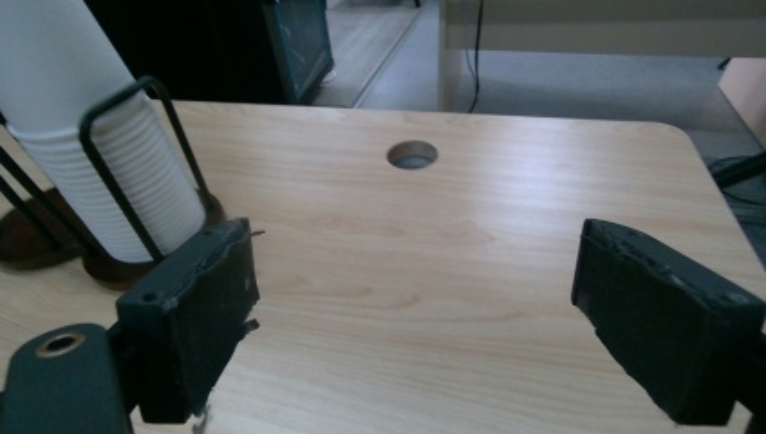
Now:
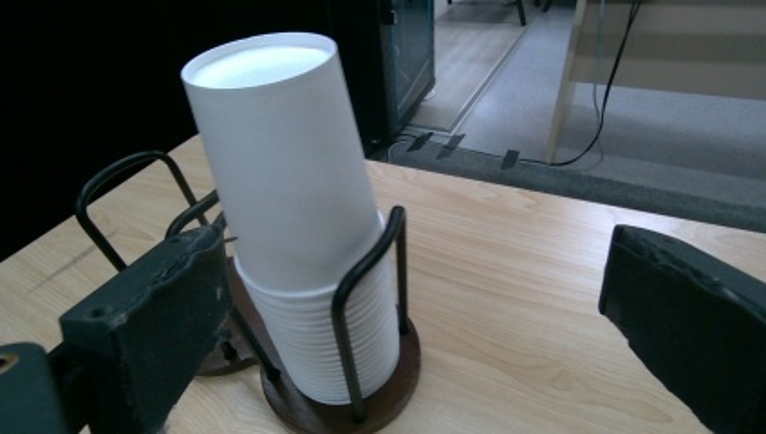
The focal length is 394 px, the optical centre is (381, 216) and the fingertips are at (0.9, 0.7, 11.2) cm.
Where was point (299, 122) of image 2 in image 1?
out of view
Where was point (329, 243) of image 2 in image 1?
[69, 86]
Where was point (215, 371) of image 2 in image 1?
[43, 263]
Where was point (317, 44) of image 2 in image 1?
out of view
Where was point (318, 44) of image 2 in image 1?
out of view
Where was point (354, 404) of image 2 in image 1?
[154, 258]
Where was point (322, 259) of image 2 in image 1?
[67, 100]
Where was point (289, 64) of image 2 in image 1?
out of view
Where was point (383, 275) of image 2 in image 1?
[146, 130]
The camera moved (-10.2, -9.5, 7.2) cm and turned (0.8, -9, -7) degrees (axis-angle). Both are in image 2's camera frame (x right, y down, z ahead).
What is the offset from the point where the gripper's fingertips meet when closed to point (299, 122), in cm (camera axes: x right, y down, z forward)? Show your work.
Same point in image 1: out of view, so can't triangulate
Depth ≈ 13.1 cm
Right of the camera = (x - centre x) × depth / focal length = (299 - 381) × 13.1 / 394 = -2.7 cm
Down from the camera = (y - centre y) × depth / focal length = (122 - 216) × 13.1 / 394 = -3.1 cm
Offset = (right, down, depth) - fingertips = (-2.7, -3.1, 13.1) - (0.9, 0.7, 11.2) = (-3.6, -3.8, 1.9) cm
Between the fingers? no
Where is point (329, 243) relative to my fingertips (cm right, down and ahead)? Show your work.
Same point in image 1: (69, 86)
Lens distortion: small
Corrected for the turn = (69, 86) rotated by (-0.8, 9, 7) degrees = (175, 75)
Shift in y = 75 - 243 = -168 px
Pixels from centre = 75 - 216 = -141 px
Depth = (focal length × move down - pixels from centre × move ahead) / shift = (394 × (-9.5) - (-141) × 7.2) / (-168) = (-3743 - (-1015.2)) / (-168) = -2727.8 / (-168) = 16.2 cm
Right of the camera = (x - centre x) × depth / focal length = (329 - 381) × 16.2 / 394 = -2.1 cm
Down from the camera = (y - centre y) × depth / focal length = (243 - 216) × 16.2 / 394 = 1.1 cm
Offset = (right, down, depth) - fingertips = (-2.1, 1.1, 16.2) - (0.9, 0.7, 11.2) = (-3.0, 0.4, 5.0) cm
Between the fingers? no
